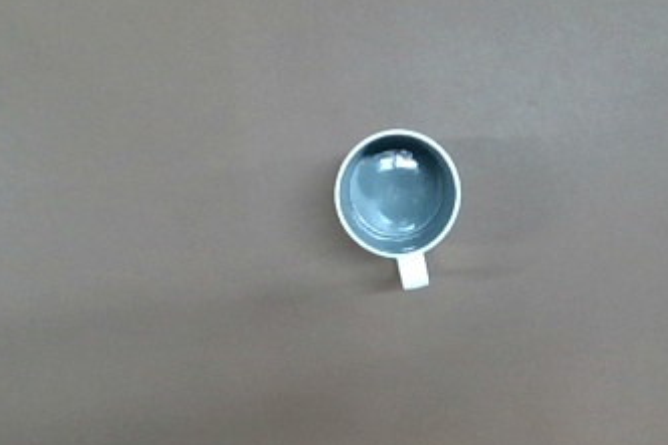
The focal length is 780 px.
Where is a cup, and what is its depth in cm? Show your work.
Position in the image: (399, 192)
Edges: (352, 150), (442, 236)
Apparent size = √((442 - 352)² + (236 - 150)²) = 124 px
Real size ≈ 9.1 cm
Depth = focal length × real size / apparent size = 780 × 9.1 / 124 = 57.2 cm
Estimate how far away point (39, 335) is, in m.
0.623
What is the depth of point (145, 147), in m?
0.595
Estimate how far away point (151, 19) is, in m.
0.577
